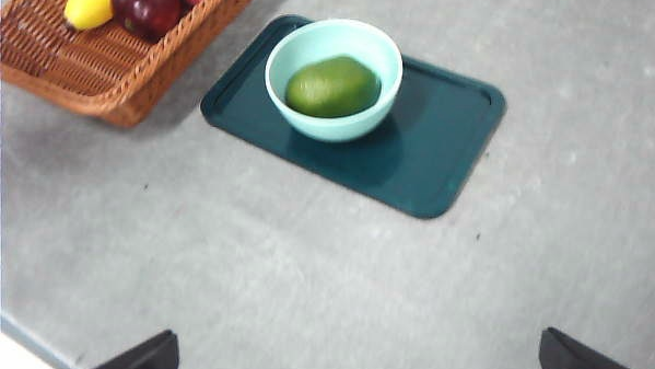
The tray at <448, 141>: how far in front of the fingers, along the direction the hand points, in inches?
13.9 in or so.
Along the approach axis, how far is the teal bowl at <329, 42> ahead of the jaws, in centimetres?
The teal bowl at <329, 42>: 39.1 cm.
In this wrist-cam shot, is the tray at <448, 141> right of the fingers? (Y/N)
Y.
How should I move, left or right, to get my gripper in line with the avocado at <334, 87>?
Hmm, left.
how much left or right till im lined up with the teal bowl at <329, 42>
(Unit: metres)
I'd say 0.027 m to the left.
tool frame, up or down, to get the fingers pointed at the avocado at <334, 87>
It's up in the gripper's frame.
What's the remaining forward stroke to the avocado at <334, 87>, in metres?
0.336 m forward.
